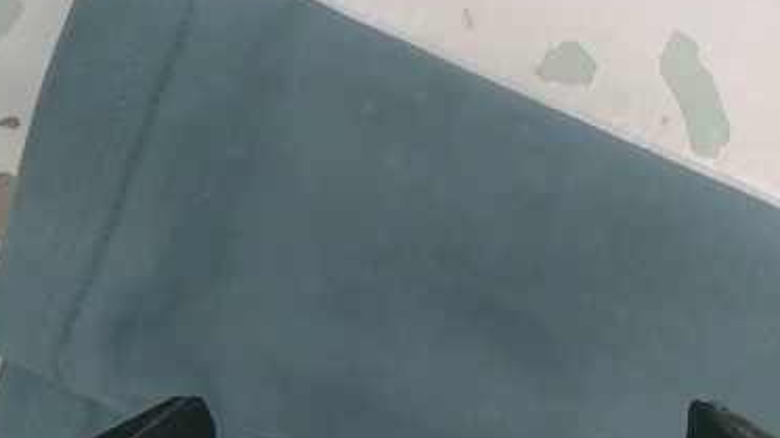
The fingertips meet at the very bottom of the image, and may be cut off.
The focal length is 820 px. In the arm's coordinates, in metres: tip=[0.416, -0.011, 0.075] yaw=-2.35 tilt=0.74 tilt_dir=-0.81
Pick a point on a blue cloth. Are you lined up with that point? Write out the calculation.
Blue cloth: pixel (447, 309)
Spot straight below the gripper: (447, 353)
Gap right in the image ≈ 0.000 m
Gap up in the image ≈ 0.011 m
Image right, in the arm's axes = (cos(yaw), sin(yaw)) = (cos(-2.35), sin(-2.35)) = (-0.703, -0.711)
Image up, in the arm's axes = (-sin(yaw), cos(yaw)) = (0.711, -0.703)
Move = gap right · image right + gap up · image up = 0.000 · (-0.703, -0.711) + 0.011 · (0.711, -0.703) = (0.008, -0.008) m
Goal = tip + move = (0.416, -0.011) + (0.008, -0.008) = (0.424, -0.019) m
Length of the move = √(0.008² + (-0.008)²) = 0.011 m
Lined up (within 0.02 m)? 0.011 < 0.02, so yes
